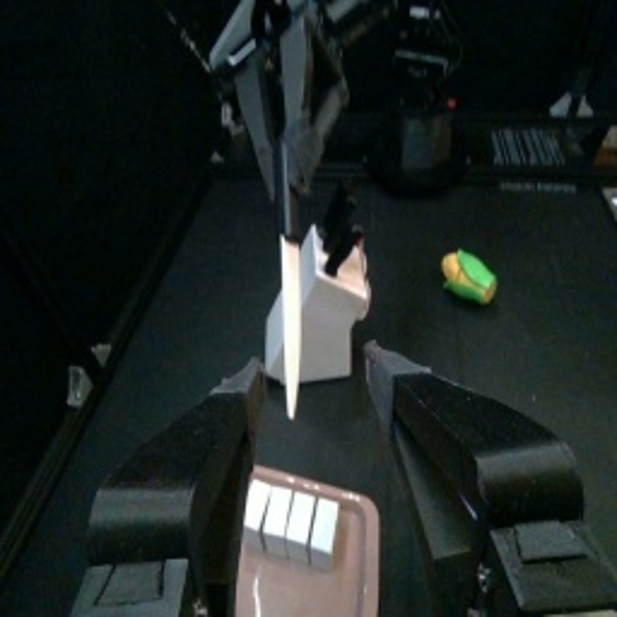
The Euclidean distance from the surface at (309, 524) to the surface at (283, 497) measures 3.2 centimetres.
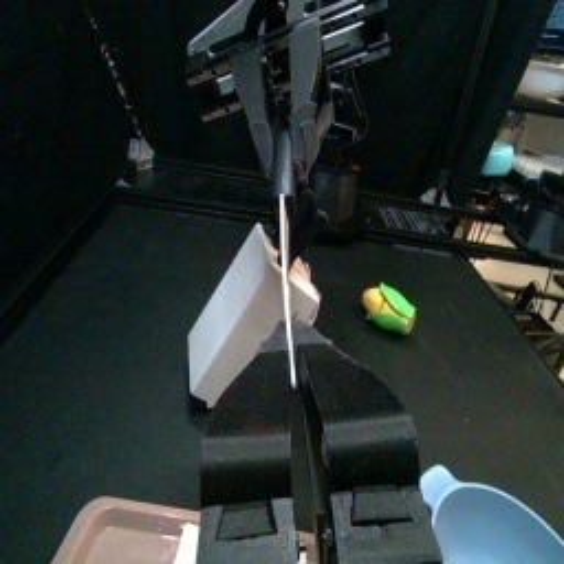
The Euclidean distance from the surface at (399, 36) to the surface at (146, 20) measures 50.3 centimetres.
